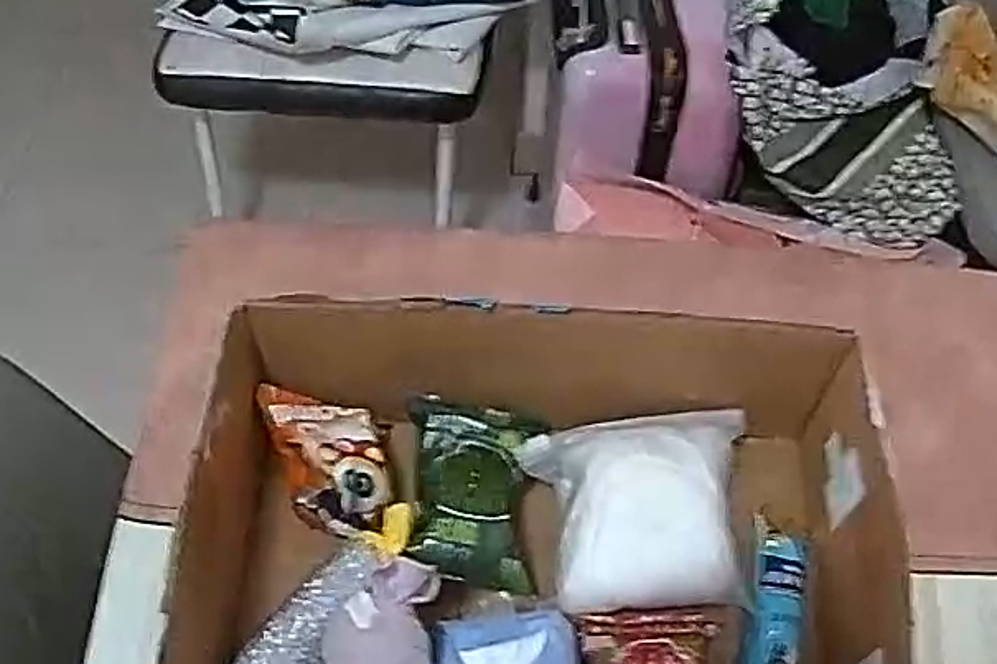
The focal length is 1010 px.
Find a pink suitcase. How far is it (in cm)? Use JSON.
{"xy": [648, 81], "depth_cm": 115.2}
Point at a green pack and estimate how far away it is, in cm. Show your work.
Position in the image: (475, 493)
Edge pixels: (415, 493), (522, 498)
Apparent size = sqrt((522 - 415)^2 + (498 - 493)^2) = 107 px
Actual size ≈ 5.7 cm
Depth = focal length * actual size / apparent size = 1010 * 5.7 / 107 = 53.8 cm
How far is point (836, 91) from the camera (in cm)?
120.6
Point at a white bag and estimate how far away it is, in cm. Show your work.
Position in the image: (643, 509)
Edge pixels: (630, 417), (644, 608)
Apparent size = sqrt((644 - 630)^2 + (608 - 417)^2) = 192 px
Actual size ≈ 10.5 cm
Depth = focal length * actual size / apparent size = 1010 * 10.5 / 192 = 55.2 cm
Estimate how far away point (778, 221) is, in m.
1.217
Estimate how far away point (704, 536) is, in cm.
51.0
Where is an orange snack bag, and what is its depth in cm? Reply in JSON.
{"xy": [330, 452], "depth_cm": 54.3}
